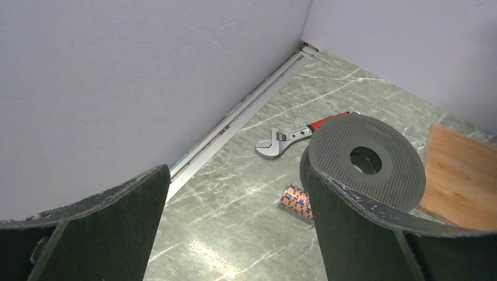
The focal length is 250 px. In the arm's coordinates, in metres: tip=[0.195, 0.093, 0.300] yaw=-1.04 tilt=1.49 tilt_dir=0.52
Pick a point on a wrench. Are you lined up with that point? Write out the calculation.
Wrench: at (286, 139)
Where the gripper would land, going straight down: (224, 260)
Gap right in the image ≈ 0.109 m
Gap up in the image ≈ 0.223 m
Image right, in the arm's axes = (cos(yaw), sin(yaw)) = (cos(-1.04), sin(-1.04)) = (0.506, -0.862)
Image up, in the arm's axes = (-sin(yaw), cos(yaw)) = (0.862, 0.506)
Move = gap right × image right + gap up × image up = 0.109 × (0.506, -0.862) + 0.223 × (0.862, 0.506) = (0.247, 0.019) m
Target = tip + move = (0.195, 0.093) + (0.247, 0.019) = (0.442, 0.112) m
Length of the move = √(0.247² + 0.019²) = 0.248 m
Lined up (within 0.02 m)? 0.248 ≥ 0.02, so no
